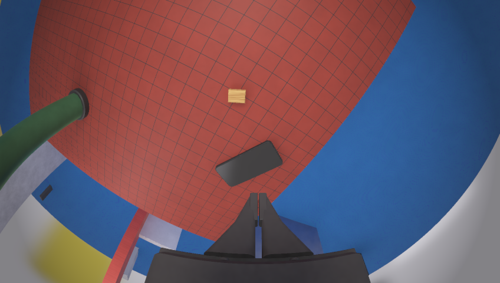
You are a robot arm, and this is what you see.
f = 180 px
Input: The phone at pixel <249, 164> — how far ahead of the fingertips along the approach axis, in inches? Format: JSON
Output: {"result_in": 9.4}
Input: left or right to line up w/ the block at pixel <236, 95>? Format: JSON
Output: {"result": "left"}
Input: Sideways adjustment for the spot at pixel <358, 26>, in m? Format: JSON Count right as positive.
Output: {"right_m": 0.203}
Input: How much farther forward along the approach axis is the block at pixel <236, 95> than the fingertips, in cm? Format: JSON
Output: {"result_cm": 23.5}
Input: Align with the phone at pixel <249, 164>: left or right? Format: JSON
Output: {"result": "left"}
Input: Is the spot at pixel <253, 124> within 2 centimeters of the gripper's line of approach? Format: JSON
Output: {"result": false}
